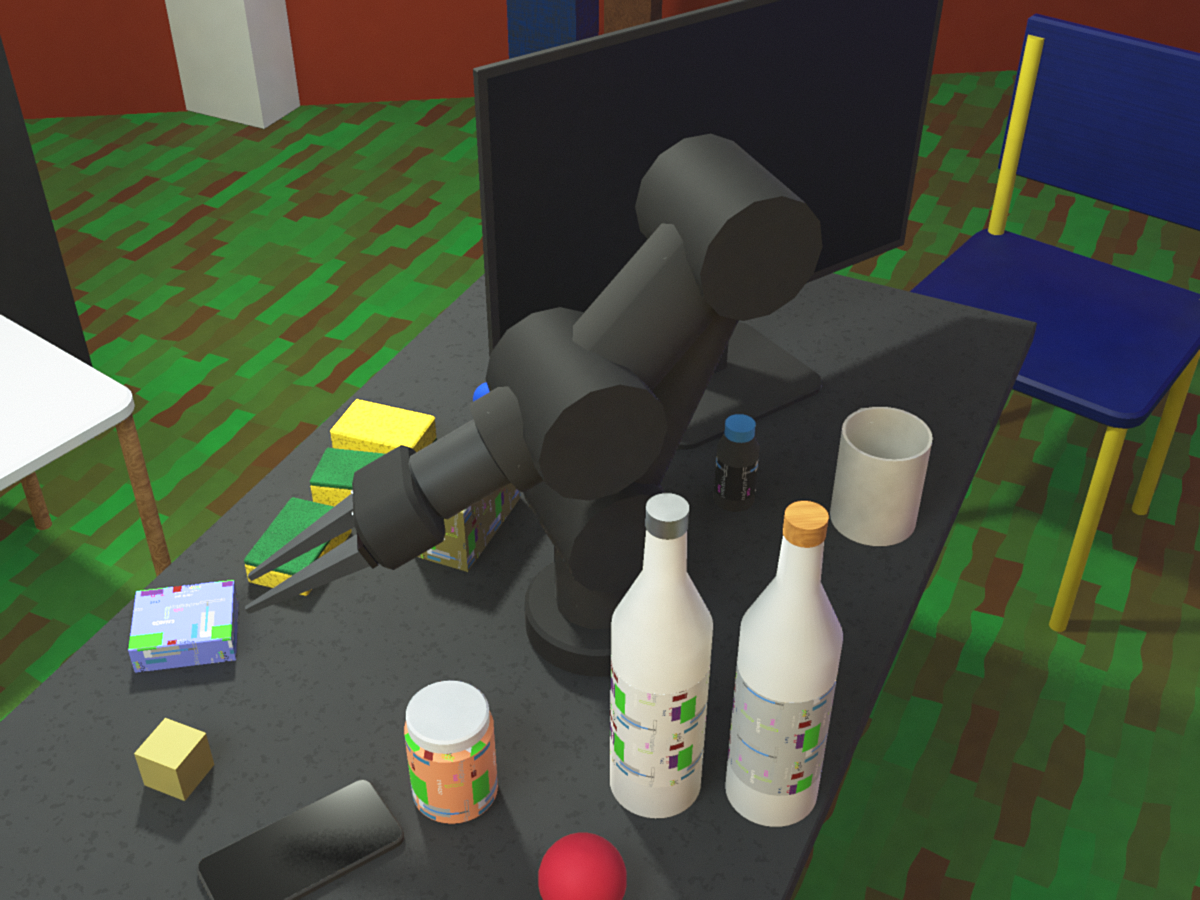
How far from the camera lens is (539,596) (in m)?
1.254

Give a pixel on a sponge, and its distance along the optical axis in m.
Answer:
(382, 428), 1.452 m

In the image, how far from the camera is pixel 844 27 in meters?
1.394

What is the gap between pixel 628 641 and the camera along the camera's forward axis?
99.6 cm

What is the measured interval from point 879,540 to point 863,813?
2.614 ft

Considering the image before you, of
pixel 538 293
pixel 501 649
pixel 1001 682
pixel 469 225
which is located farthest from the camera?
pixel 469 225

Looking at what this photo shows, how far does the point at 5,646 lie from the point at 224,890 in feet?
4.628

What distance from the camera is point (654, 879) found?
3.476 feet

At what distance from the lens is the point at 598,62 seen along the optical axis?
4.050 ft

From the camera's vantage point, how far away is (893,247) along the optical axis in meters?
1.636

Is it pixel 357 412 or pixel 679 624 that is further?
pixel 357 412

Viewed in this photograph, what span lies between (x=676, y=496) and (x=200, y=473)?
1858 mm

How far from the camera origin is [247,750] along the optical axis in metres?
1.157

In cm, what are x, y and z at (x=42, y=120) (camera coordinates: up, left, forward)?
(93.4, 158.0, 385.2)

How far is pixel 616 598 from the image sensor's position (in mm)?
1203

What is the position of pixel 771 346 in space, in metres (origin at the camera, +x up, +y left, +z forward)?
(0.124, -0.205, 1.623)

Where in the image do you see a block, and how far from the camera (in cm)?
(174, 759), 109.9 cm

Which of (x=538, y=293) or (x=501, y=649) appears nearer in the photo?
(x=501, y=649)

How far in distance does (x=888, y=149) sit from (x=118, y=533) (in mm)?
1613
